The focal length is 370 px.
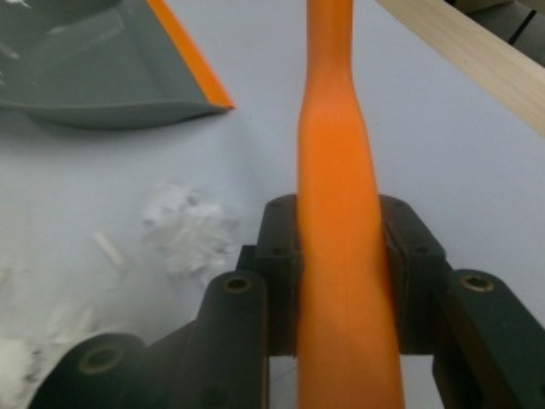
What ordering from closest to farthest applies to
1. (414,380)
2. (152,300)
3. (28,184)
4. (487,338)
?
1. (487,338)
2. (414,380)
3. (152,300)
4. (28,184)

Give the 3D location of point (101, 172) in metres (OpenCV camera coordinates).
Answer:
(-0.099, -0.018, 0.223)

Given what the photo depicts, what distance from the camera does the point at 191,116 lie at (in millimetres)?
243

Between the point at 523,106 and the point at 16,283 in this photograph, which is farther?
the point at 523,106

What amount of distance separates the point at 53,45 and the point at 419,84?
28.4cm

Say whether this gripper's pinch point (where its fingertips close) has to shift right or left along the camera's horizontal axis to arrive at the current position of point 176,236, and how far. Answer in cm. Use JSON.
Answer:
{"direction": "left", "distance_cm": 6.7}

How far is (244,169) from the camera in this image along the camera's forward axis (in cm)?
22.1

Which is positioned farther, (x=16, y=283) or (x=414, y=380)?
(x=16, y=283)

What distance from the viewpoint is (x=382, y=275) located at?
0.258 feet

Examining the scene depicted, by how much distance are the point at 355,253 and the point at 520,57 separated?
344 millimetres

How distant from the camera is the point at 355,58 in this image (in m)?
0.285

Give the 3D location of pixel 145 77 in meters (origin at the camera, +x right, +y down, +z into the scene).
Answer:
(-0.090, -0.091, 0.272)

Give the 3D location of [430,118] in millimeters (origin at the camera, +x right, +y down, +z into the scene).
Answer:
(107, -58, 242)

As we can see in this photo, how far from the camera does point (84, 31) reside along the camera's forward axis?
314 mm

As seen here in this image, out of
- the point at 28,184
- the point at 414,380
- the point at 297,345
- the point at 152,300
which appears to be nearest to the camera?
the point at 297,345

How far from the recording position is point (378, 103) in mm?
253

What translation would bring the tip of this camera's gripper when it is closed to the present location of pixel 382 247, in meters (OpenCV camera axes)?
(0.007, 0.003, -0.030)

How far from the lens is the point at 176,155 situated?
9.00 inches

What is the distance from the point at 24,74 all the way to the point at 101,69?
0.052 m

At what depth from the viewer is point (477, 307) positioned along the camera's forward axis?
0.193 ft

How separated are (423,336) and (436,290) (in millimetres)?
11

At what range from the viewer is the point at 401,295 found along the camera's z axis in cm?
7.4

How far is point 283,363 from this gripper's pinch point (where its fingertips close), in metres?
0.074

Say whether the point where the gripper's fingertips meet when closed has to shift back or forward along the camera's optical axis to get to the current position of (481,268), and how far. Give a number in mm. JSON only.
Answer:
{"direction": "forward", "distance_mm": 65}

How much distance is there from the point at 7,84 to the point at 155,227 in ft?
0.535

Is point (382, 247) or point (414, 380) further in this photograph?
point (414, 380)

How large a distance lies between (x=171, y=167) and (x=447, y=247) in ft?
0.526
